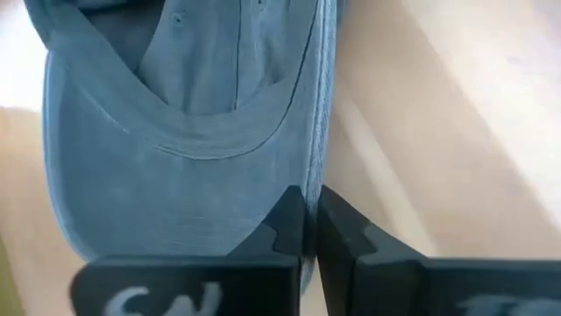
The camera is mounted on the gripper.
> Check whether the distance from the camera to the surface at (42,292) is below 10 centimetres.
no
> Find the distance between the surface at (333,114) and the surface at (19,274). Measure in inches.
9.6 inches
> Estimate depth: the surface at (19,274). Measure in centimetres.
20.1 centimetres
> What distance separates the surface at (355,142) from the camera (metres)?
0.160 metres
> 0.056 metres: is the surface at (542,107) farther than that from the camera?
yes
